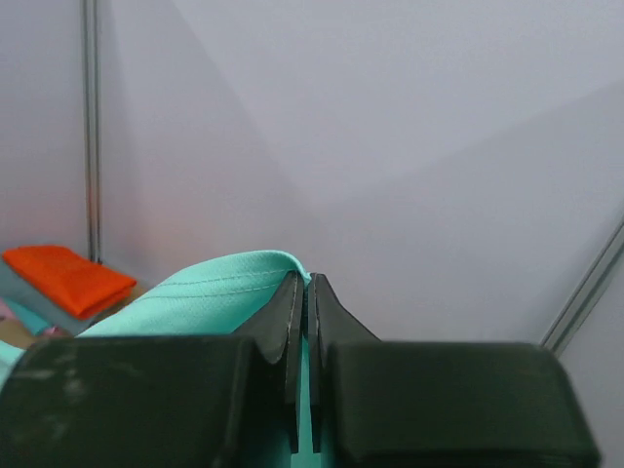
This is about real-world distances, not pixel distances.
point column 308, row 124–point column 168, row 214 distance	18.7 inches
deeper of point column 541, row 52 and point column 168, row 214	point column 168, row 214
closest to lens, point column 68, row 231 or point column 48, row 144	point column 48, row 144
